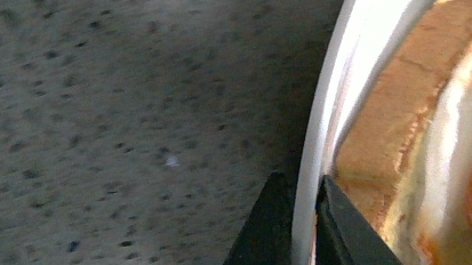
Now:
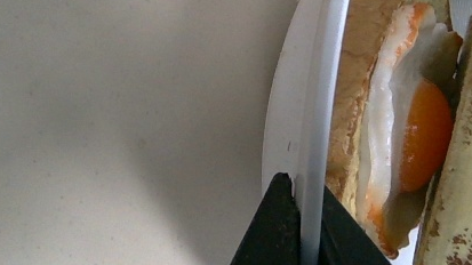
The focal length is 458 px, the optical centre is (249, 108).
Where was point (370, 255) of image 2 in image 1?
on the gripper
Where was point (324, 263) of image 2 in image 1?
on the gripper
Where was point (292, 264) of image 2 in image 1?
on the gripper
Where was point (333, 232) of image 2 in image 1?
on the gripper
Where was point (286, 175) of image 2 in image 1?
on the gripper
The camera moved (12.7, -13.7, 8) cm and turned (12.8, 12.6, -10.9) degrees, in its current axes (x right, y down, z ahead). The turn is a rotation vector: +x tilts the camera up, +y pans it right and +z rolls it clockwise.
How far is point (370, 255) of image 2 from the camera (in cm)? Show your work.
Match in image 1: it moves with the camera, so can't triangulate
Depth ≈ 7.4 cm
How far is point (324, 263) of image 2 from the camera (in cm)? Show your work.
Match in image 1: it moves with the camera, so can't triangulate
Depth ≈ 7.3 cm
